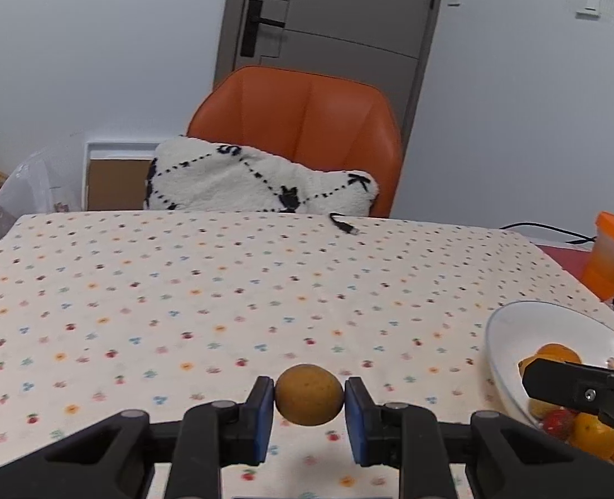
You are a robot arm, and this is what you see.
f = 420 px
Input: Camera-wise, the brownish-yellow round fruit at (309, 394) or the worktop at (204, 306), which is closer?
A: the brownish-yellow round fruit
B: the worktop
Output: A
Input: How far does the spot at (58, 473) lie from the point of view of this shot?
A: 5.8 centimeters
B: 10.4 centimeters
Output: A
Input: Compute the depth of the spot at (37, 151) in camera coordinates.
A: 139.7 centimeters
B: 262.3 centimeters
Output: A
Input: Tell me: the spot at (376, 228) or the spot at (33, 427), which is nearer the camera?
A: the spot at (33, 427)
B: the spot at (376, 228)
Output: A
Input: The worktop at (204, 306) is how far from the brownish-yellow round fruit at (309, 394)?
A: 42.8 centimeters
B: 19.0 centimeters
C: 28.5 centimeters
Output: B
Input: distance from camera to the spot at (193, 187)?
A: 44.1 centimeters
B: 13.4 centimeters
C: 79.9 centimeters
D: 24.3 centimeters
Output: C
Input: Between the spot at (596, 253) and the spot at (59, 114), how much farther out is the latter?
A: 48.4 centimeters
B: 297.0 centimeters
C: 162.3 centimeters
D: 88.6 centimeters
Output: D
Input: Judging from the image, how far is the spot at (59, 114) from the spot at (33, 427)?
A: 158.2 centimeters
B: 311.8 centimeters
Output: A
